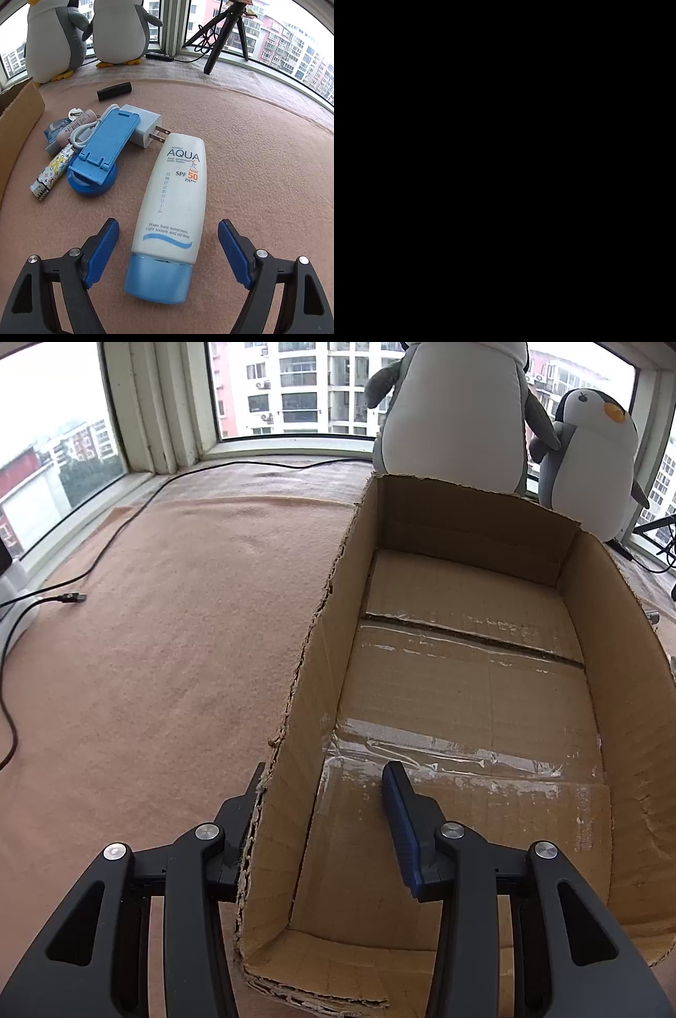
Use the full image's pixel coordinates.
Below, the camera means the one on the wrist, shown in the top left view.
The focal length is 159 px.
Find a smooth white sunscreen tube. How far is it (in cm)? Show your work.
Location: (172, 203)
Opposite edges: (139, 211), (203, 224)
Apparent span = sqrt((203 - 139)^2 + (224 - 211)^2) = 65 px
Actual span: about 4.5 cm
Distance from the camera = focal length * actual span / apparent span = 159 * 4.5 / 65 = 11.0 cm
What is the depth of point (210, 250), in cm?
11.7
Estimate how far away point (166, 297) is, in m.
0.076
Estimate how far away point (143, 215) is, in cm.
10.5
